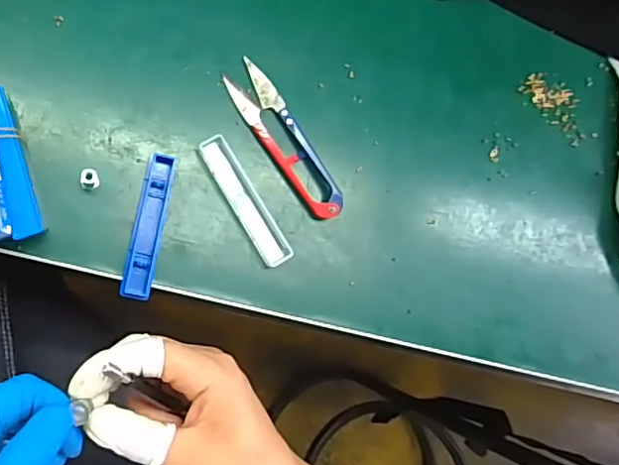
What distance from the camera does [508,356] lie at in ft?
1.381

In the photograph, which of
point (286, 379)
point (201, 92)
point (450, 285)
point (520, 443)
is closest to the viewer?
point (201, 92)

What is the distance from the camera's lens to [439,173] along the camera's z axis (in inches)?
16.57

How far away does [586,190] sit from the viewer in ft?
1.526

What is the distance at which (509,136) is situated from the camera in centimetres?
44.4

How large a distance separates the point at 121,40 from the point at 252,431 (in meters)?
0.255

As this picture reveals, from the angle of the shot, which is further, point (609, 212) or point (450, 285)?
point (609, 212)

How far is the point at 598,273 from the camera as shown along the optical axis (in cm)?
45.4

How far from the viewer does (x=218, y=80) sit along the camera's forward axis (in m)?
0.372

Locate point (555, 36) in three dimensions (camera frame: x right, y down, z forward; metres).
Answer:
(0.184, -0.155, 0.470)

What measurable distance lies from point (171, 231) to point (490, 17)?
0.299 metres

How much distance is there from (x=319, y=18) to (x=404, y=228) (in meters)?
0.161

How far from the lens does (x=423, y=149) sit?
16.35 inches

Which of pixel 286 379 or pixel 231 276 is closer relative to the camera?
pixel 231 276

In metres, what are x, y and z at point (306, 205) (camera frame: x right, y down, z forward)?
(-0.005, -0.019, 0.385)

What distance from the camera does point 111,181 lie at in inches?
13.48

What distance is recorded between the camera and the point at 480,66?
17.69 inches

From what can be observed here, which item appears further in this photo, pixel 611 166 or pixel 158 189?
pixel 611 166

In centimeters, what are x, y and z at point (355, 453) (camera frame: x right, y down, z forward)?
(7.2, 42.5, 121.5)

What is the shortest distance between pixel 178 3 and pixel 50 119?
0.123 m

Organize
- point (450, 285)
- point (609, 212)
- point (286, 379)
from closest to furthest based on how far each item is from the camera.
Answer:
point (450, 285), point (609, 212), point (286, 379)

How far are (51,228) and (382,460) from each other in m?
1.036

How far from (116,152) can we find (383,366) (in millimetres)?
968
